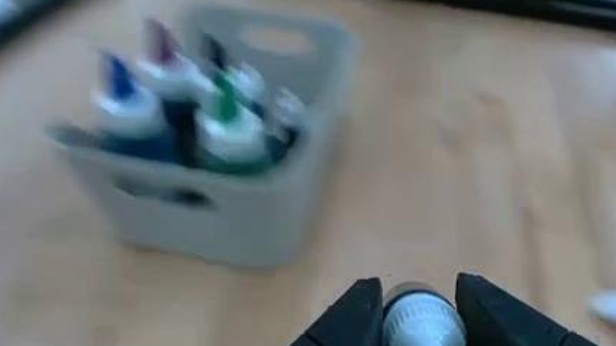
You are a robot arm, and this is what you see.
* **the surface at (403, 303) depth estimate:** 0.089m
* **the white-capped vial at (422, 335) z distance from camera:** 0.079m
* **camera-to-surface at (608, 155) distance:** 0.390m
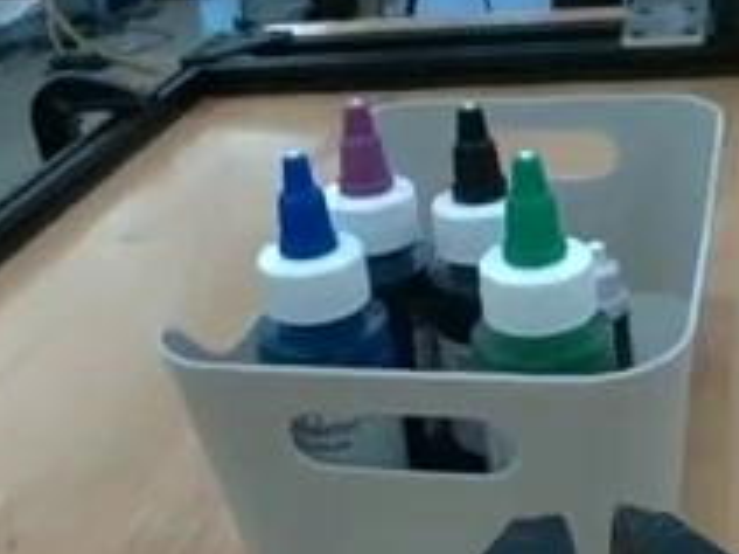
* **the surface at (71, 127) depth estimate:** 0.728m
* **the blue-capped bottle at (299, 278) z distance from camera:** 0.280m
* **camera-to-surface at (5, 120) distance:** 3.529m
